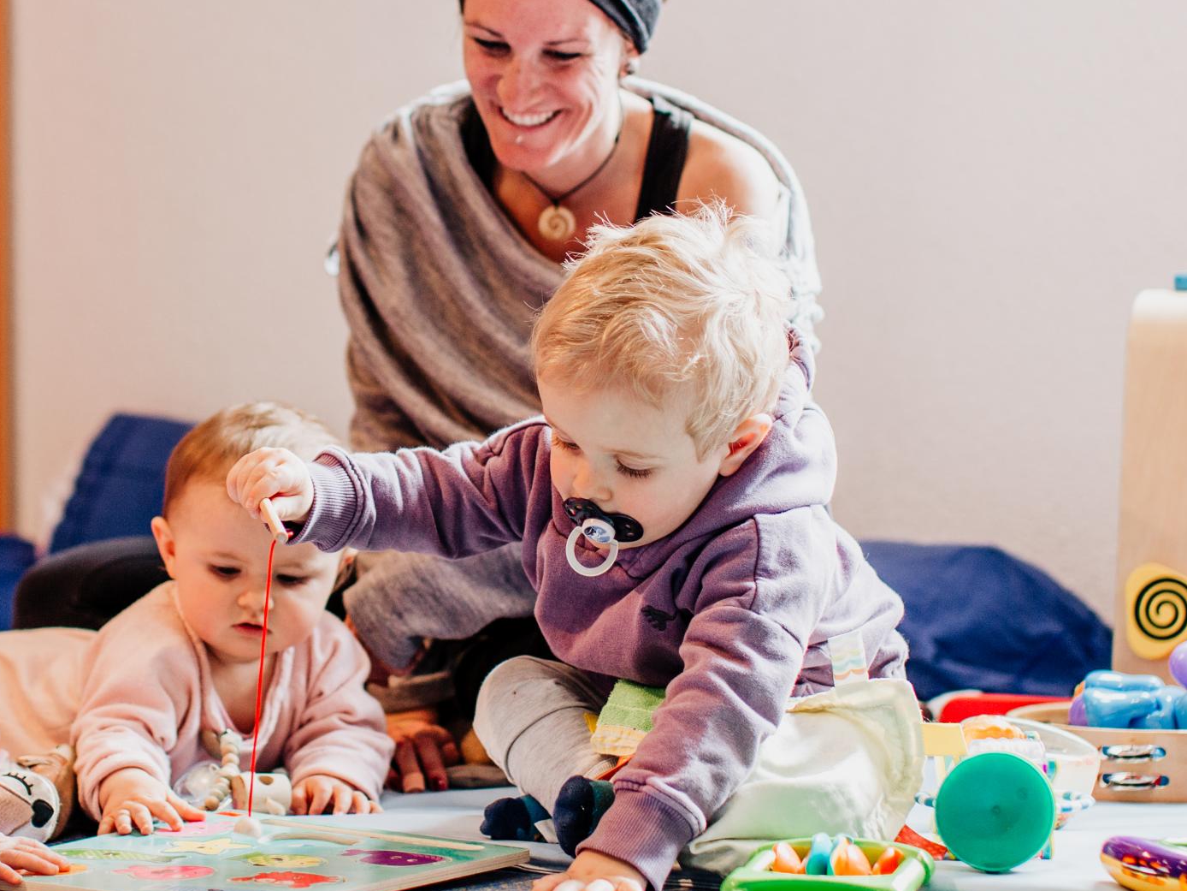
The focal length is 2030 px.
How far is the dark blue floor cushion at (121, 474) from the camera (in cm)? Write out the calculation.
Opposite edges: (49, 551), (189, 424)
Actual size ≈ 27.8 cm
Size in pixels = √((189 - 49)² + (551 - 424)²) = 189 px
Distance = focal length × actual size / size in pixels = 2030 × 27.8 / 189 = 298.6 cm
